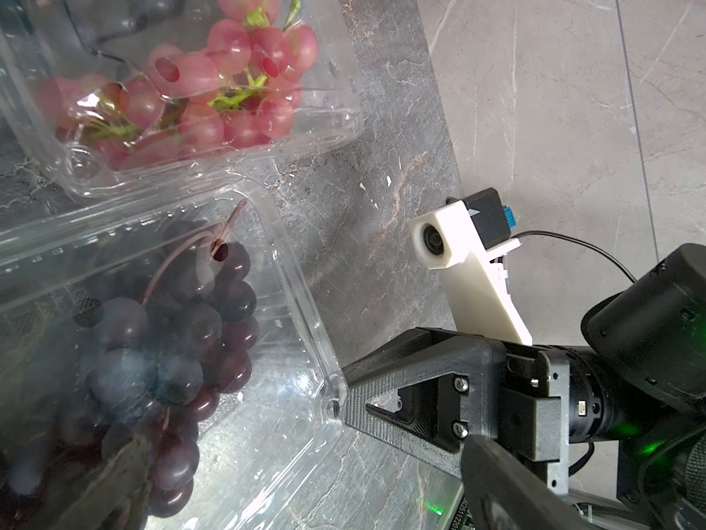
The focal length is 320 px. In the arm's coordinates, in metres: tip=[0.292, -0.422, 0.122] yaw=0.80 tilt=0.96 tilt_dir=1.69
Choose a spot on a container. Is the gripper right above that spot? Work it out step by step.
Container: pixel (138, 89)
Spot straight below the gripper: (175, 415)
Offset right in the image ≈ -0.044 m
Offset up in the image ≈ 0.130 m
Image right, in the arm's axes = (cos(yaw), sin(yaw)) = (cos(0.80), sin(0.80)) = (0.697, 0.717)
Image up, in the arm's axes = (-sin(yaw), cos(yaw)) = (-0.717, 0.697)
Move = offset right × image right + offset up × image up = -0.044 × (0.697, 0.717) + 0.130 × (-0.717, 0.697) = (-0.124, 0.059) m
Goal = tip + move = (0.292, -0.422) + (-0.124, 0.059) = (0.168, -0.363) m
Distance to move = √((-0.124)² + 0.059²) = 0.137 m
Lined up (within 0.02 m)? 0.137 ≥ 0.02, so no
